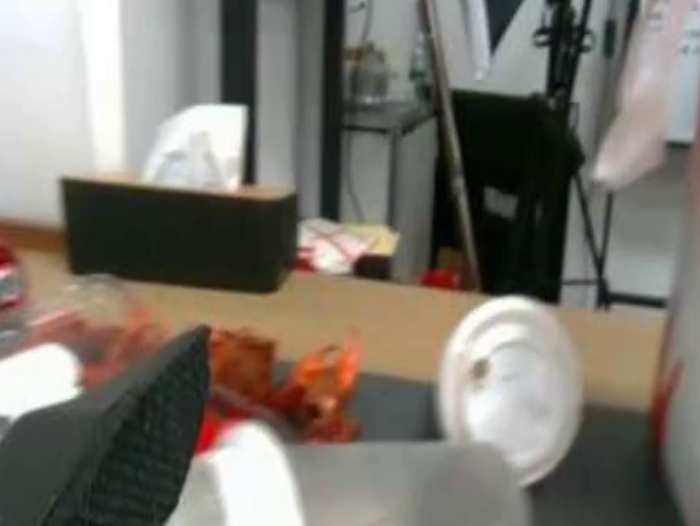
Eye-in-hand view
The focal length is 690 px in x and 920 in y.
point <350, 157>-to-point <639, 267> depth gap ... 0.83 m
point <86, 328> depth estimate ... 0.51 m
point <350, 157> → point <33, 472> length ... 1.76 m
spatial distance point <639, 267> to point <32, 53> ... 2.39 m
straight-line distance point <86, 328> to point <593, 84> ... 2.23 m
point <32, 53> distance to camera ... 0.82 m
camera-nearest of point <469, 156> and point <33, 472> ... point <33, 472>
point <593, 84> depth ... 2.41 m
